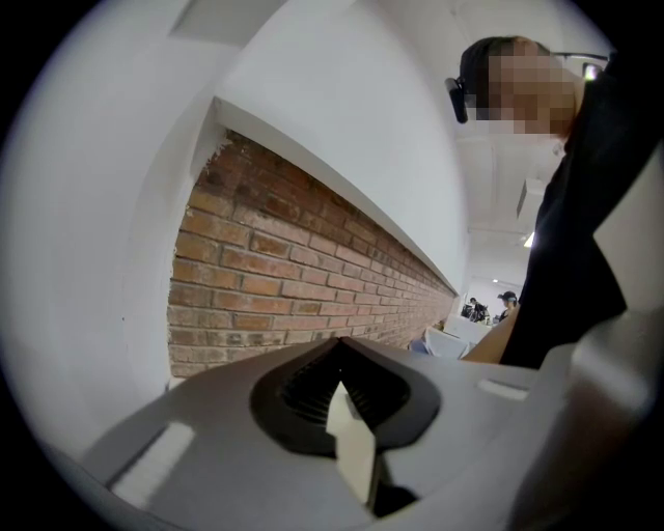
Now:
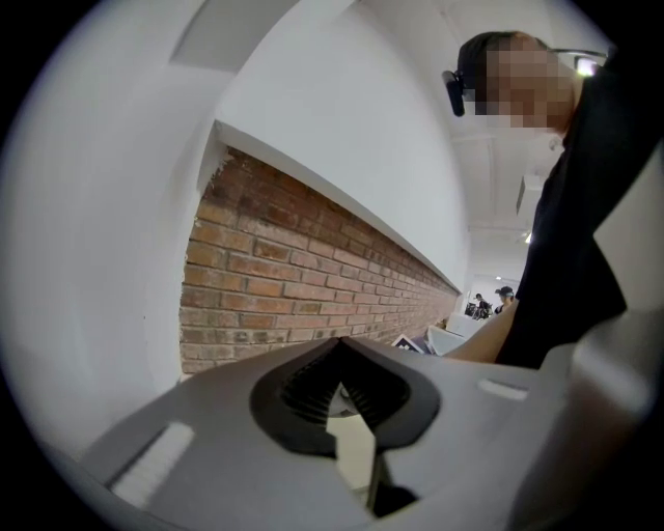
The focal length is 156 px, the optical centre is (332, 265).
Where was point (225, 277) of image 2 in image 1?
[218, 273]
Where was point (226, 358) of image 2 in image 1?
[218, 361]
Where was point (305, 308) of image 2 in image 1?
[304, 308]
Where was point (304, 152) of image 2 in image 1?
[310, 137]
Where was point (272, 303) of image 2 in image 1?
[269, 302]
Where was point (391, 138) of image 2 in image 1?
[399, 132]
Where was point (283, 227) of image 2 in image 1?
[283, 220]
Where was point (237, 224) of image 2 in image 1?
[232, 215]
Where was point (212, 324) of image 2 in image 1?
[202, 324]
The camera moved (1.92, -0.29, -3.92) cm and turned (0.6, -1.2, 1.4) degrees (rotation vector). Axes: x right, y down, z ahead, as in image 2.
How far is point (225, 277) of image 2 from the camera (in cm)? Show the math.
Match in image 1: (218, 273)
Lens distortion: too large to triangulate
Estimated depth ≈ 39.2 cm
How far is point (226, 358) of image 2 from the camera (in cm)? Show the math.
Match in image 1: (218, 361)
Lens distortion: too large to triangulate
Estimated depth ≈ 40.7 cm
